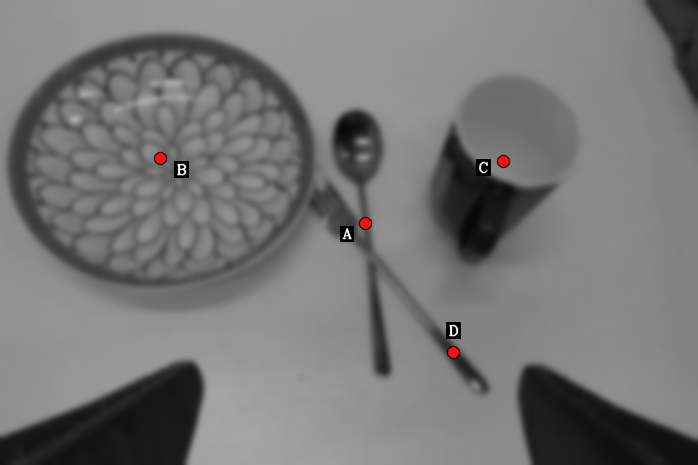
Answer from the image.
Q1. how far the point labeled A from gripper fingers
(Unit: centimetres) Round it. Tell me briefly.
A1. I'd put it at 28 centimeters.

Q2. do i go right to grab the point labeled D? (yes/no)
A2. Yes

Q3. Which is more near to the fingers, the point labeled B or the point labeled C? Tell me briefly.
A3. The point labeled C — that one's closer.

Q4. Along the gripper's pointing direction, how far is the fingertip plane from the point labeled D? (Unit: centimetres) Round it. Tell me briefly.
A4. Roughly 14 centimeters.

